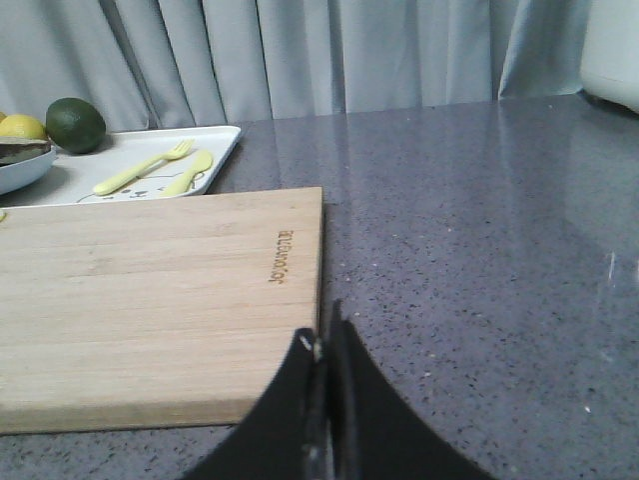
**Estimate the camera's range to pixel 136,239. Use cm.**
35.5 centimeters

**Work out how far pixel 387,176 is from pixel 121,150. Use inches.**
14.3 inches

